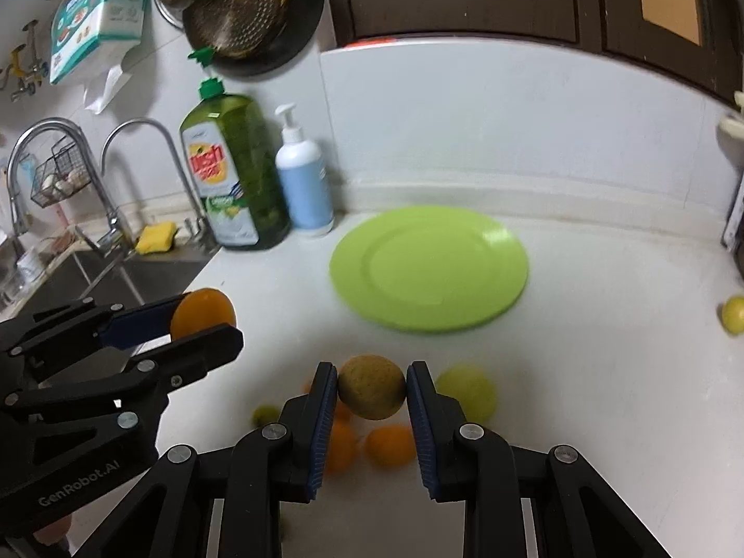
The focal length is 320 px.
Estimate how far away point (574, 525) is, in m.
0.042
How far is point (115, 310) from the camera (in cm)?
12.1
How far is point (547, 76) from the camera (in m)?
0.303
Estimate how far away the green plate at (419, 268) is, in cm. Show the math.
Actual size ≈ 21.8 cm
Edges: (329, 269), (528, 269)
Apparent size = 528 − 329 = 199 px
Distance from the camera = focal length × actual size ÷ apparent size = 320 × 21.8 ÷ 199 = 35.1 cm
